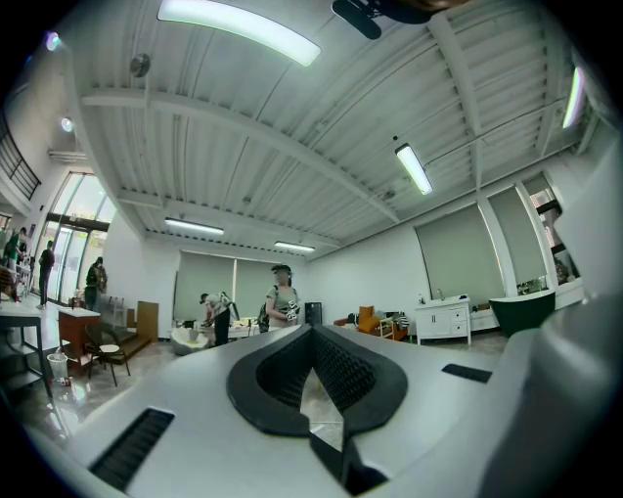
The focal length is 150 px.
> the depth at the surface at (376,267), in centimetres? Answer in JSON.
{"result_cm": 388.1}
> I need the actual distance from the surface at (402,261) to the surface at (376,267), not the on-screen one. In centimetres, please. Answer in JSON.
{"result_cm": 74.3}
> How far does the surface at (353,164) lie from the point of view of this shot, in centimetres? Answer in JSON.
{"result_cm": 195.6}
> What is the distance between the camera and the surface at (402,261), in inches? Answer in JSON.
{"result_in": 132.8}
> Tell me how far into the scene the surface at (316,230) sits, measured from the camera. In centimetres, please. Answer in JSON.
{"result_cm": 400.6}
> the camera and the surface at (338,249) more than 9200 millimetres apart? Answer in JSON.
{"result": false}
